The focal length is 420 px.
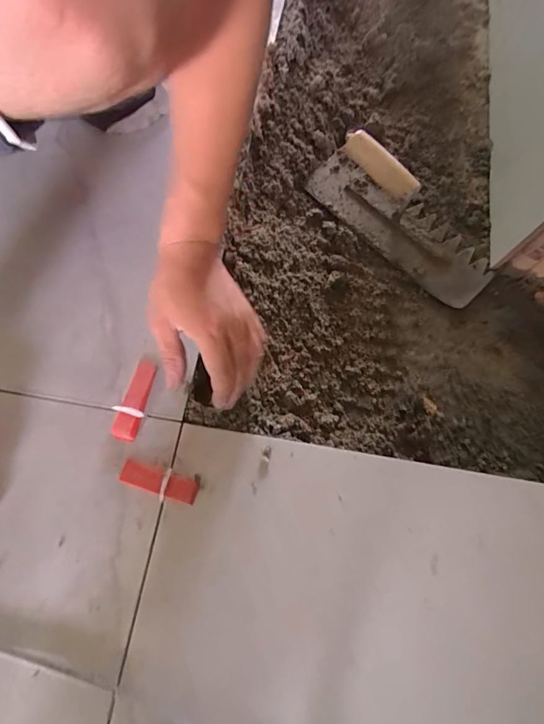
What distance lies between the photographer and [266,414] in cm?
43.6

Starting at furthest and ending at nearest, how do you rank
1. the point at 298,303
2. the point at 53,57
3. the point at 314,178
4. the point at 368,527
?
1. the point at 314,178
2. the point at 298,303
3. the point at 368,527
4. the point at 53,57

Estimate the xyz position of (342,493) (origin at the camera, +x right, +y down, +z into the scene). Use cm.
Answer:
(6.6, 12.3, 39.1)

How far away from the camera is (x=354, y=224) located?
0.578 metres

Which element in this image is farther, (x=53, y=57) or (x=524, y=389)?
(x=524, y=389)

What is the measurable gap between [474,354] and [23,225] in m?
0.582

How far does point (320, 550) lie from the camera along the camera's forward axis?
0.373 meters

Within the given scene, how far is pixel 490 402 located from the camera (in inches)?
20.00

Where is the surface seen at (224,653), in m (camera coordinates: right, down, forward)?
(-0.039, 0.241, 0.342)

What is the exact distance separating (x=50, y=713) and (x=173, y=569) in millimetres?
138

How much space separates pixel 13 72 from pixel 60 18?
0.048m

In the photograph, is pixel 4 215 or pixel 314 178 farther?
pixel 314 178

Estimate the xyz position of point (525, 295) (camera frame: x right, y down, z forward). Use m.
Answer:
(0.338, -0.089, 0.558)

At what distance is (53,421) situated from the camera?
41.3cm

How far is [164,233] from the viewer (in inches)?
14.37

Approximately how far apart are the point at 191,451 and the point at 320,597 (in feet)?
0.566

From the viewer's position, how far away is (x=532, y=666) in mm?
341

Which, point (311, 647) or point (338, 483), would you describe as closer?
point (311, 647)

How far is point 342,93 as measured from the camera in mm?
649

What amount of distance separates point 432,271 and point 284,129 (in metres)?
0.287

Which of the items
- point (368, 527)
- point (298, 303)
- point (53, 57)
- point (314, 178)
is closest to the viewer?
point (53, 57)

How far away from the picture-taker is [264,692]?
0.331m

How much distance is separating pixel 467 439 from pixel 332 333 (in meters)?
0.203
